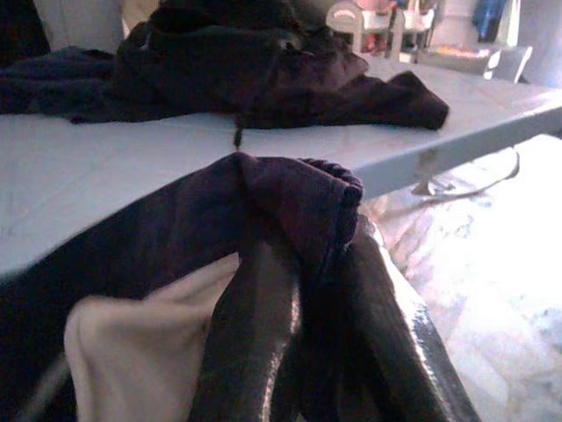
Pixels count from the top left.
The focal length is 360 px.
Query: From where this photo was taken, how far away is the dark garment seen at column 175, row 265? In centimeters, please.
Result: About 10.4 cm.
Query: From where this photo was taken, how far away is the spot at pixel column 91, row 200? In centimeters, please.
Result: About 24.0 cm.
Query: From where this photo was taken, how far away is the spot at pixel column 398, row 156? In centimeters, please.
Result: About 31.9 cm.
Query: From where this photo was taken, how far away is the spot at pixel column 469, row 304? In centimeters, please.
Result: About 108.8 cm.
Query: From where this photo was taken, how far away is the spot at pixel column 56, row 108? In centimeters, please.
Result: About 42.3 cm.
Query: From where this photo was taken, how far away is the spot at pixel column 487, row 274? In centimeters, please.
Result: About 120.2 cm.
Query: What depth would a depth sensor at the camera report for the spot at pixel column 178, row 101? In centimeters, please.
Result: About 40.3 cm.
